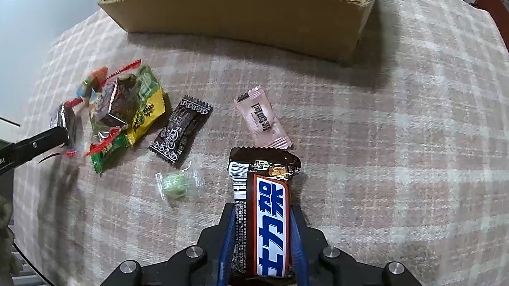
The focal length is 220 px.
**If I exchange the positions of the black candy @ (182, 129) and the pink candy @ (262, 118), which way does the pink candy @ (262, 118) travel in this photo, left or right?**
left

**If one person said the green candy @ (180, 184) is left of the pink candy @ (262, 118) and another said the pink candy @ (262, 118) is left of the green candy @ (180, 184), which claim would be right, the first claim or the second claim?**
the first claim

